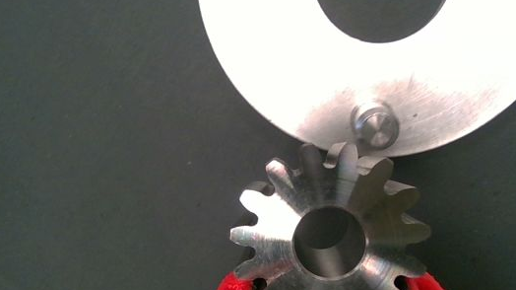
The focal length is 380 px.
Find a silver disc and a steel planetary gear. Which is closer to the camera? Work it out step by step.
Silver disc: pixel (449, 77), depth ≈ 13.9 cm
Steel planetary gear: pixel (326, 253), depth ≈ 8.9 cm
Depths: 8.9 < 13.9
Closer: steel planetary gear
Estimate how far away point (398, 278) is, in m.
0.084
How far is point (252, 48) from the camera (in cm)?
14.5
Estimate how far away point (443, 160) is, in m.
0.155
